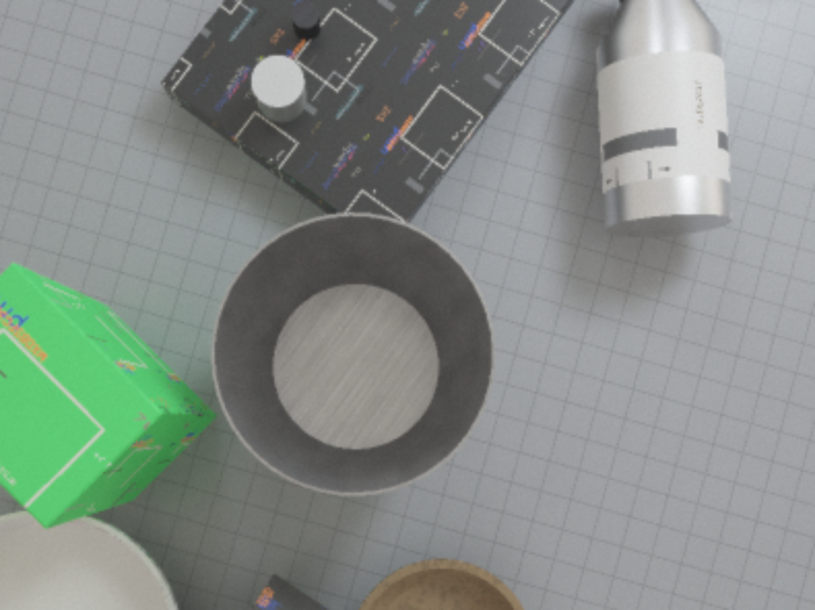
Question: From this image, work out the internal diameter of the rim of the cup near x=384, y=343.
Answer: ~0.098 m

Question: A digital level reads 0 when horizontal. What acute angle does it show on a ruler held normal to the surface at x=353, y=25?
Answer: ~90 deg

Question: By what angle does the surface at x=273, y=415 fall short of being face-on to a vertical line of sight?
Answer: ~78 deg

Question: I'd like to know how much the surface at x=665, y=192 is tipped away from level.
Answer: ~17 deg

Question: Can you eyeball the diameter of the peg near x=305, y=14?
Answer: ~0.011 m

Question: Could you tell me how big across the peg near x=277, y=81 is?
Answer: ~0.021 m

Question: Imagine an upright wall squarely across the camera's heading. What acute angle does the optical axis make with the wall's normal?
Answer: ~83 deg

